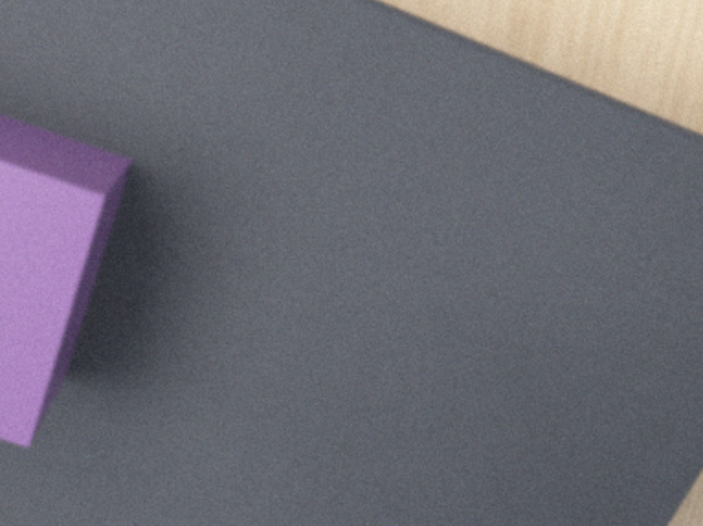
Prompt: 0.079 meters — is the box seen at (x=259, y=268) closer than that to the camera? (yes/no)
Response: No

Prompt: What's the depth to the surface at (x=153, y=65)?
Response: 0.135 meters

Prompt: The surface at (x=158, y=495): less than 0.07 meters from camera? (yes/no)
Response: No

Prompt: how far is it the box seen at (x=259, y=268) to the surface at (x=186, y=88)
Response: 0.031 meters

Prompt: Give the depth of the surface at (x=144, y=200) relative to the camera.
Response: 0.142 meters

